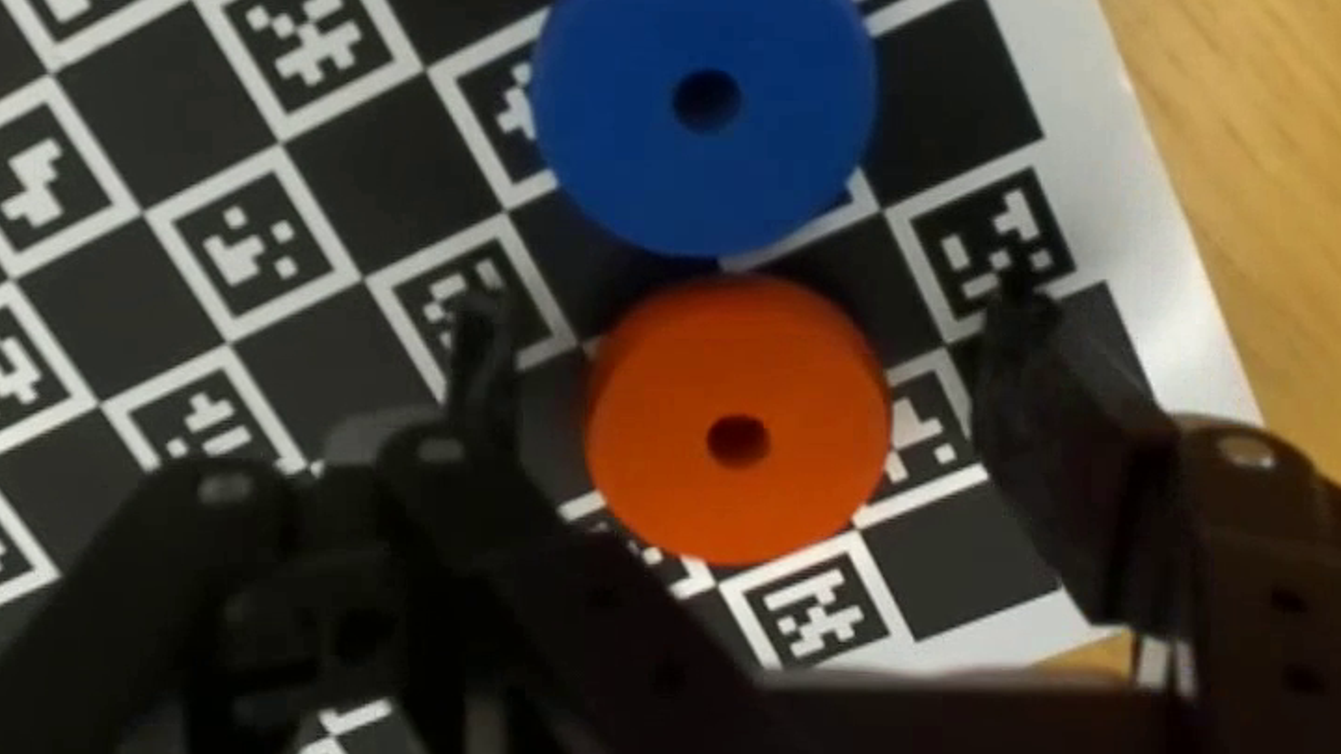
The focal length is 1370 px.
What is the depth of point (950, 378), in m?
0.168
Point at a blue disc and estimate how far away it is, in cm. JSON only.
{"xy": [706, 32], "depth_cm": 14.5}
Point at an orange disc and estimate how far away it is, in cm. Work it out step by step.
Location: (736, 377)
Edge pixels: (585, 422), (891, 422)
Span in pixels = 891 - 585 = 306 px
True span: about 3.6 cm
Depth = focal length * true span / span in pixels = 1370 * 3.6 / 306 = 16.1 cm
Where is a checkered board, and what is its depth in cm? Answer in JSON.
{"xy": [123, 82], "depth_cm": 16.2}
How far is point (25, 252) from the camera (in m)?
0.170
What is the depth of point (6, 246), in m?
0.170
